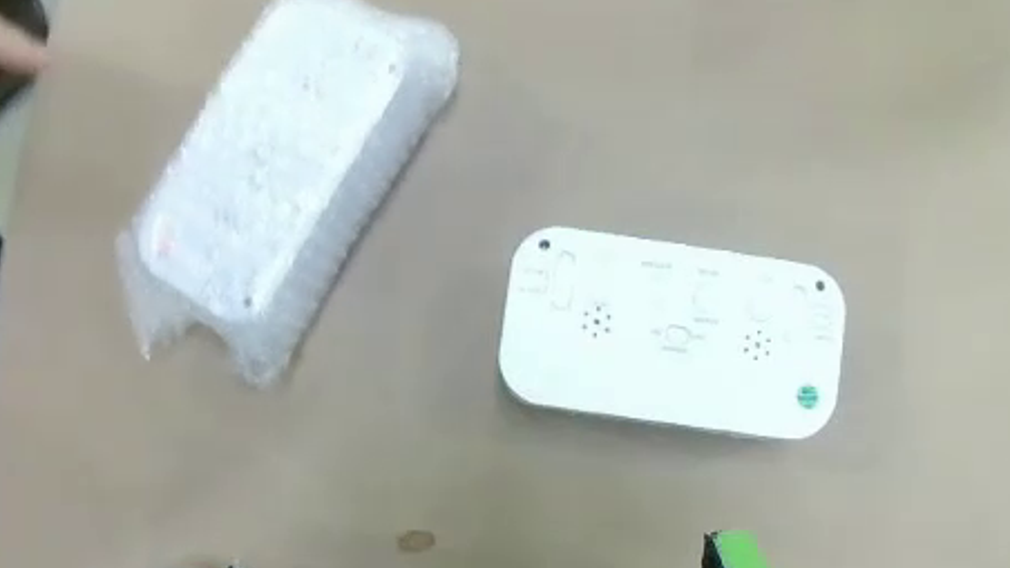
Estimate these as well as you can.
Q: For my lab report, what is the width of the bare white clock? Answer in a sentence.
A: It's about 0.069 m across.
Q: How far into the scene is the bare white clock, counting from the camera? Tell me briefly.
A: Looks like 0.302 m.
